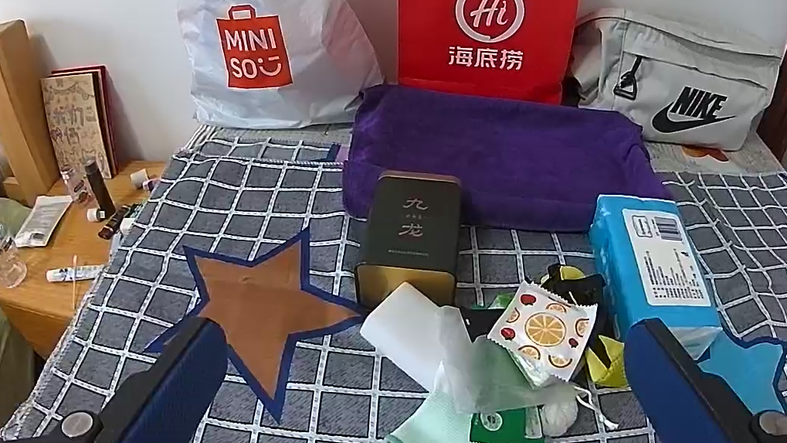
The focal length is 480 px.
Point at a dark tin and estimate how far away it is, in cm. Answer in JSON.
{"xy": [412, 232], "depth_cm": 38.4}
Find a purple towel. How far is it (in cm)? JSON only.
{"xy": [497, 152], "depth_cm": 57.7}
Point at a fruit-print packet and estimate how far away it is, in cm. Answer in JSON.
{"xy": [543, 332], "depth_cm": 31.1}
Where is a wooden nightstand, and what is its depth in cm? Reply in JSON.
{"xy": [64, 259], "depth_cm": 59.8}
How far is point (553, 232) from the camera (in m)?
0.480
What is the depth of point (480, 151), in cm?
57.9
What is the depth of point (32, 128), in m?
0.677
